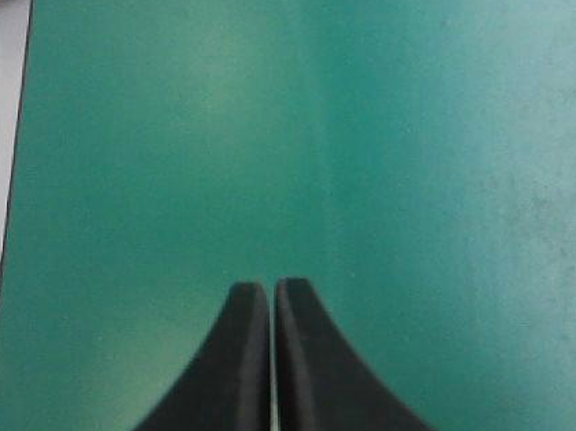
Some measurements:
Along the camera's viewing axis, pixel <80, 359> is 35.7 cm out.
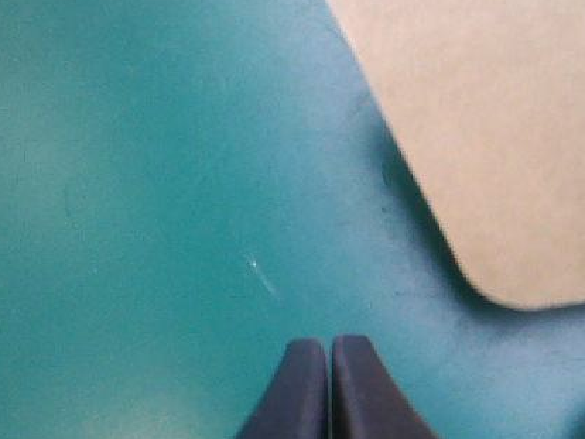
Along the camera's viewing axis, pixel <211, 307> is 22.1 cm out.
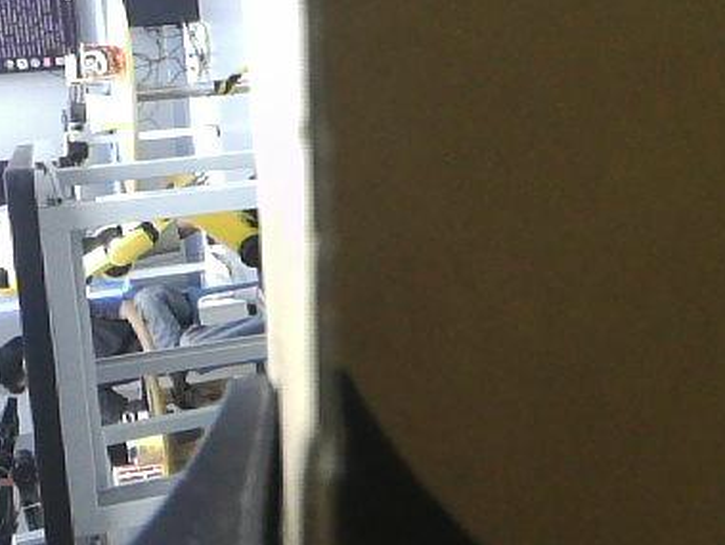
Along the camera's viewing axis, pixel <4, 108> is 533.5 cm out.
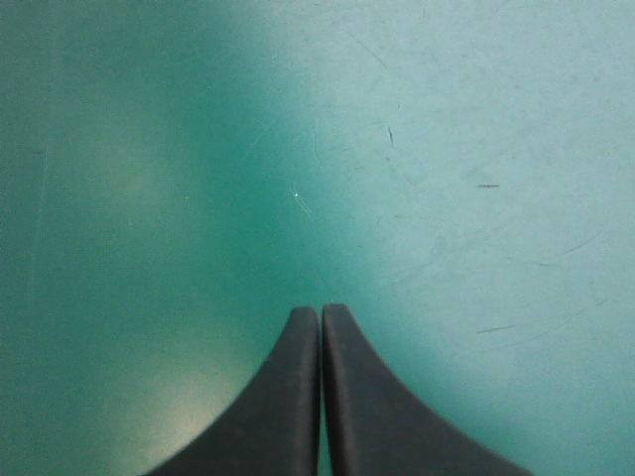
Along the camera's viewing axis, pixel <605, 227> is 19.7 cm out.
